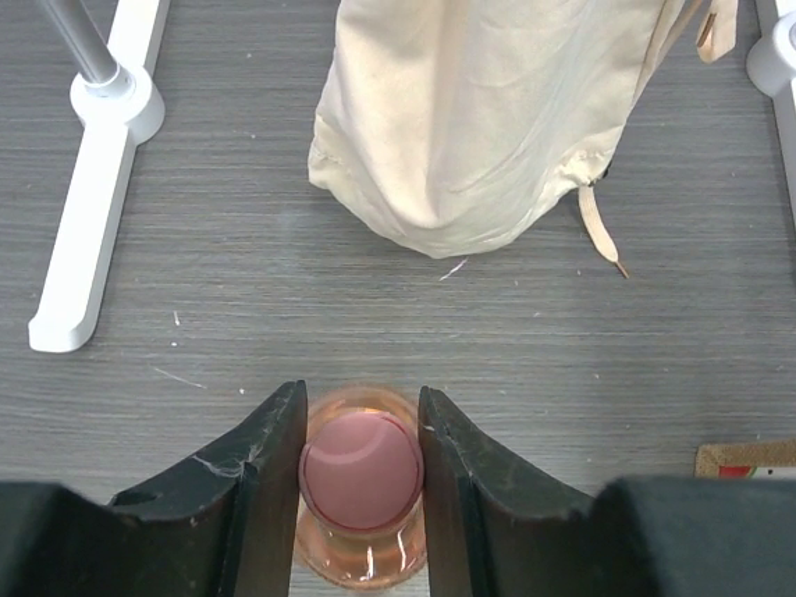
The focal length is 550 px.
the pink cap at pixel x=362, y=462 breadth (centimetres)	2.6
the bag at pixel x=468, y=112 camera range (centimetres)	17.3
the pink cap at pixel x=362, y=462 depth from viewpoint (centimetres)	11.7
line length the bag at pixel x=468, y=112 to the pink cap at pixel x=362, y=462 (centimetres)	11.8
